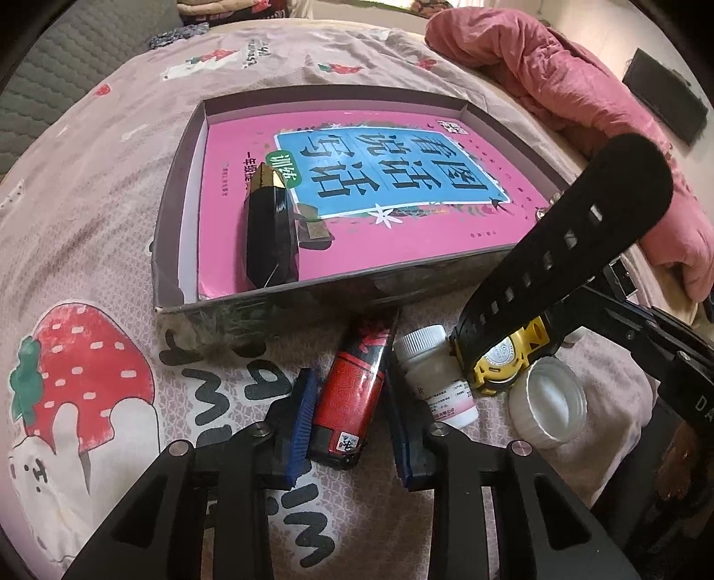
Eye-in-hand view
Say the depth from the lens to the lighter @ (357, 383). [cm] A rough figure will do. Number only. 11
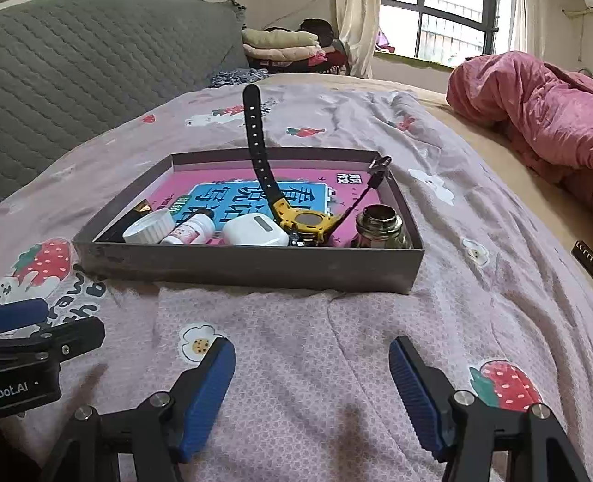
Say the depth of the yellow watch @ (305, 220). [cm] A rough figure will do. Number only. 24
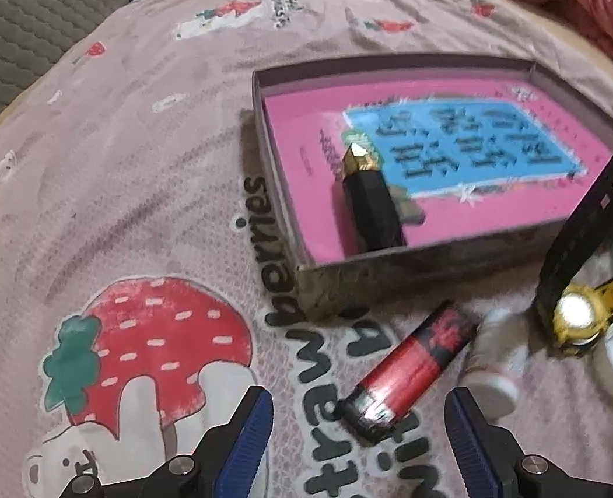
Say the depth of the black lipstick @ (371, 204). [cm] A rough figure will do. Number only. 17
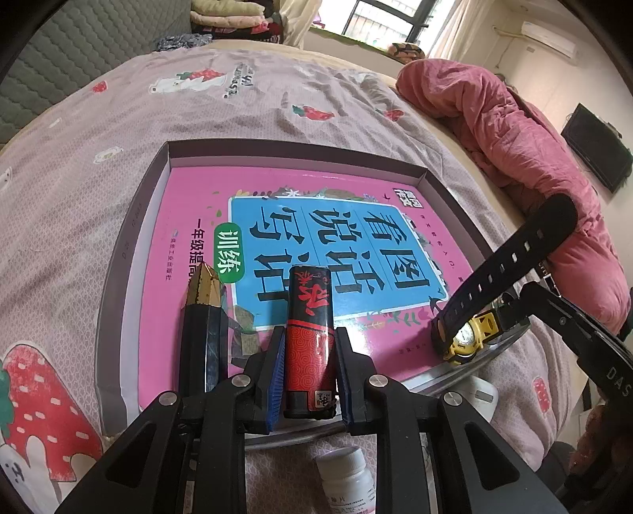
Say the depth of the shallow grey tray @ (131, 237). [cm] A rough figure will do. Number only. 12
